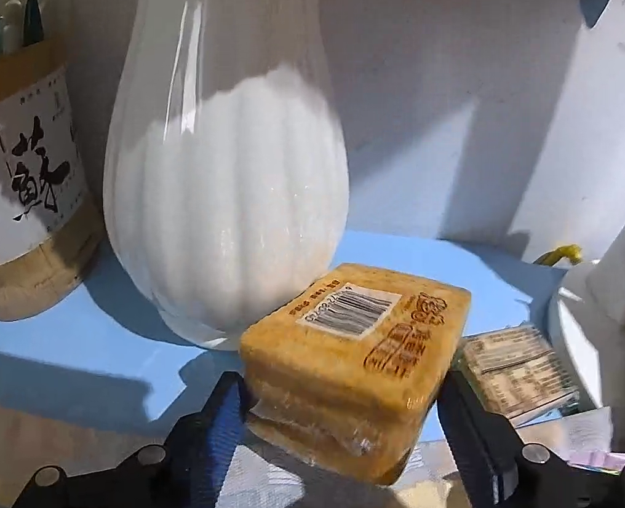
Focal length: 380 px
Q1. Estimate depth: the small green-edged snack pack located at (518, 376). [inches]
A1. 5.4in.

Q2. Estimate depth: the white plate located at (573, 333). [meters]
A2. 0.158m.

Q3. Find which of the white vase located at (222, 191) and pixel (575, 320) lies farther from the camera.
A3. Pixel (575, 320).

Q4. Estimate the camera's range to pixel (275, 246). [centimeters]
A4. 10.8cm.

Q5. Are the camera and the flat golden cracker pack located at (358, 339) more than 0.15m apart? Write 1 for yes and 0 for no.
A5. 0

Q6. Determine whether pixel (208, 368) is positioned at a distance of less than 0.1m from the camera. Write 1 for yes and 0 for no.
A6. 0

